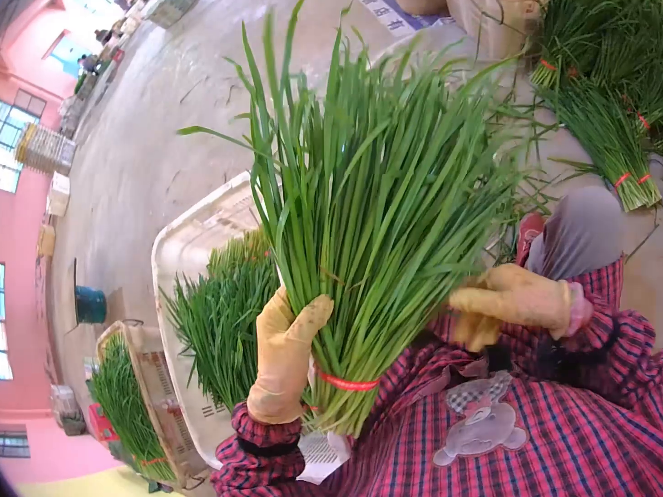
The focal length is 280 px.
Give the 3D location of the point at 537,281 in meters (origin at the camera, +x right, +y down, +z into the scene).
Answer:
(0.198, 0.035, 0.217)

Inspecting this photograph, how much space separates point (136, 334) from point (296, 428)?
0.894m

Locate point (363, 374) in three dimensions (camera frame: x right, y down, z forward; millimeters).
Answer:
(31, 129, 265)

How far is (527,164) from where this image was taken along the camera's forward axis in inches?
25.11

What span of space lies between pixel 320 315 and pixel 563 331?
0.244m

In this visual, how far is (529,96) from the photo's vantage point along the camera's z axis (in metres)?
0.638

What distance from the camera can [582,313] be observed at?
0.182 meters

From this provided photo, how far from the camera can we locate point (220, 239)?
33.89 inches

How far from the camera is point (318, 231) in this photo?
259 mm

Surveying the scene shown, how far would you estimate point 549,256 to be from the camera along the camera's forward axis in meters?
0.311

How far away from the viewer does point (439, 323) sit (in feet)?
1.339

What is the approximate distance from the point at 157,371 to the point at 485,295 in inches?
43.92

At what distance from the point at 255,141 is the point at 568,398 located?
1.262 feet

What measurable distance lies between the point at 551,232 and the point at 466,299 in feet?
0.698

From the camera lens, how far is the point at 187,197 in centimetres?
123.7

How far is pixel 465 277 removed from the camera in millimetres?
283

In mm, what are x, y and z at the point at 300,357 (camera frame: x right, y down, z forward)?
(-29, 99, 241)

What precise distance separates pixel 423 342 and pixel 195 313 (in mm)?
633
